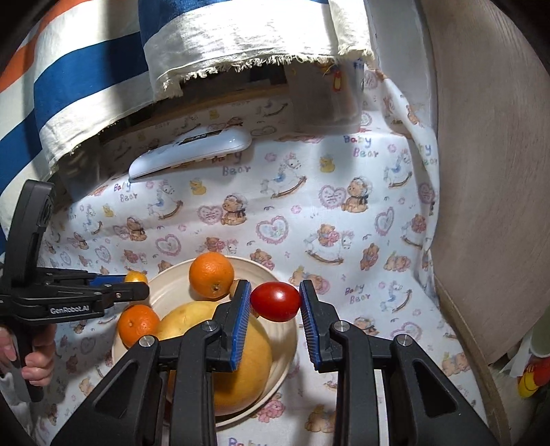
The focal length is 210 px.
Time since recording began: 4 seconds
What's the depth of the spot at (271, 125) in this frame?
25.6 cm.

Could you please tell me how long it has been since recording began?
4 seconds

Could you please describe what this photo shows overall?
A black gripper reaches in from the bottom of the view and holds a small, shiny red round item, while a hand at the left holds another black gripper near a small orange item. Behind them is a round, light-coloured dish with orange and yellow fruit-like items on it. The backdrop is a white cloth printed with teddy bears and hearts, with a striped cloth hanging above.

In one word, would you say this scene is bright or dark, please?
Bright

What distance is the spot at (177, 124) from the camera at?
27.4 cm.

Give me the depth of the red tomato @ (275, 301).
10.7 cm.

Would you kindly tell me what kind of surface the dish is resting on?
It rests on a white cloth with a teddy bear print.

